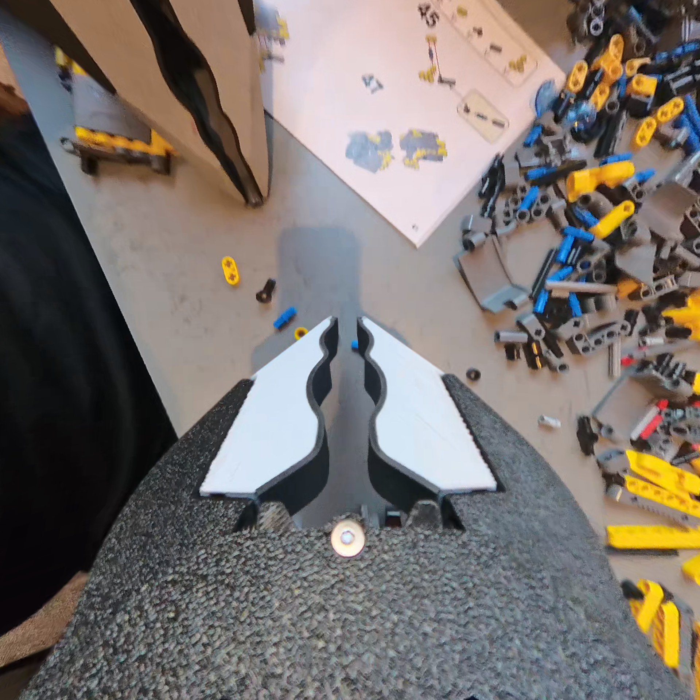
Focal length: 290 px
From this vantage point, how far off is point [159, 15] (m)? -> 0.152 m
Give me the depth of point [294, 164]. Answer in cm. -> 17.1 cm
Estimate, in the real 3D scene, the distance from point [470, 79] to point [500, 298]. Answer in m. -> 0.126 m
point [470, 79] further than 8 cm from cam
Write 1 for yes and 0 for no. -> 1
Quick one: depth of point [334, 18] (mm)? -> 163 mm
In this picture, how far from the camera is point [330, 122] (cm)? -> 16.9 cm
